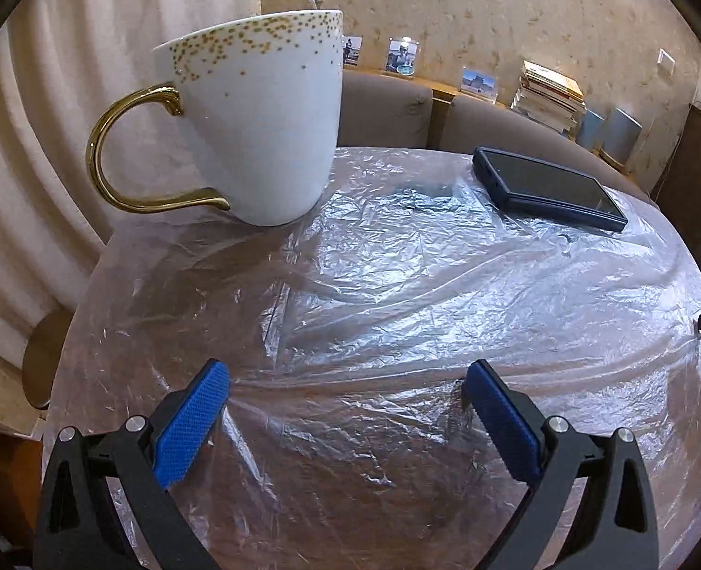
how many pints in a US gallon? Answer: 8 pints
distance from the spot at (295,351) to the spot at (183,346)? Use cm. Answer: 5.4 cm
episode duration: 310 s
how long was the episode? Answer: The episode lasted 310 s.
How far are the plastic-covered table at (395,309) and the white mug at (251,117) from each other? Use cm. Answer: 10.2 cm
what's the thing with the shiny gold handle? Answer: It's a mug.
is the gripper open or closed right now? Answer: open
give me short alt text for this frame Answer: Gripper over a plastic-covered table
